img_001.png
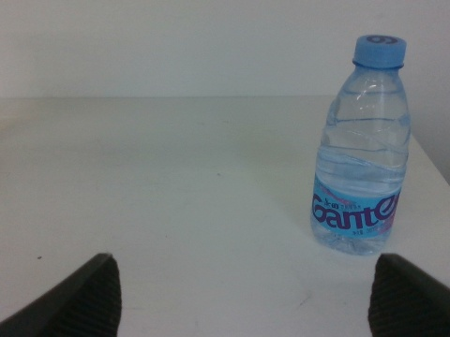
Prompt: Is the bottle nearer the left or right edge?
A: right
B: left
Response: A

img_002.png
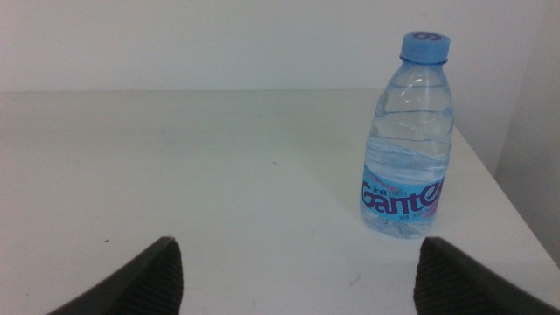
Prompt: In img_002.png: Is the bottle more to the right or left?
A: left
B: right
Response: B

